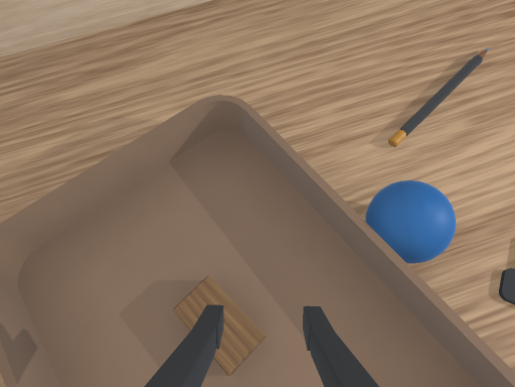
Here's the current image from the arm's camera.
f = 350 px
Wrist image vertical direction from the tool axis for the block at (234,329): down
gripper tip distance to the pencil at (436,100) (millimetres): 203
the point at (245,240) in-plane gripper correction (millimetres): 11 left; 6 up
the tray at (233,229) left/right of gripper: left
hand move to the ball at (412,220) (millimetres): 73 right; 28 up; 44 forward
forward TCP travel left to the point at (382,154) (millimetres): 116
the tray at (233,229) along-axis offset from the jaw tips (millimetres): 87
